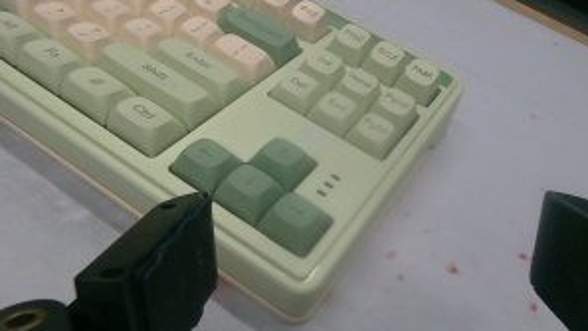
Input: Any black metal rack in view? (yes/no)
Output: no
